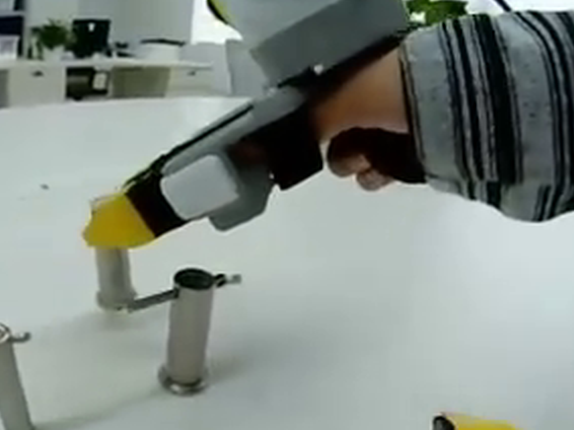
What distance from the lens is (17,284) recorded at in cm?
24.8

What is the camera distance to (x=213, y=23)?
383.8 centimetres

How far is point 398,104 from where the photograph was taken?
152 mm

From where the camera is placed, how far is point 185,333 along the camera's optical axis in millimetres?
188

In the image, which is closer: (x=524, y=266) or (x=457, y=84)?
(x=457, y=84)

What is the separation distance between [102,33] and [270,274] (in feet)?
11.66

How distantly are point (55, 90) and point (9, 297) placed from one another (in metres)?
2.60

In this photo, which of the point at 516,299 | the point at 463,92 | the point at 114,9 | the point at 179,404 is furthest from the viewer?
the point at 114,9

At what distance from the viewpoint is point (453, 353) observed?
0.911 feet

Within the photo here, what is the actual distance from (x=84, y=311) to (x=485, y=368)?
274mm

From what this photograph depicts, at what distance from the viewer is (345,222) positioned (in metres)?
0.47

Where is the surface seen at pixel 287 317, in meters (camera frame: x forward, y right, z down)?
(0.284, 0.001, 0.068)

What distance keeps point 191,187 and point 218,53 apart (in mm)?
3697

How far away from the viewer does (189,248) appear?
34.8 cm

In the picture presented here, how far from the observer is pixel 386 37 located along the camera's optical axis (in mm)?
153

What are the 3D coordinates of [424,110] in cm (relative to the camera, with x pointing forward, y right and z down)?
(14.7, 5.1, -3.7)

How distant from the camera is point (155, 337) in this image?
0.24 metres

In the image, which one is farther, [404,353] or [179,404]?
[404,353]

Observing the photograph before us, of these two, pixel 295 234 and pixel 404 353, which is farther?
pixel 295 234

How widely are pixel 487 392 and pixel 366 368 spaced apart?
8.8 cm

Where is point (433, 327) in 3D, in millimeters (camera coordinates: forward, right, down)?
(305, 113, 81)

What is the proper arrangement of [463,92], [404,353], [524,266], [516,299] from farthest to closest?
1. [524,266]
2. [516,299]
3. [404,353]
4. [463,92]

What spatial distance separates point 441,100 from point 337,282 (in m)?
0.22
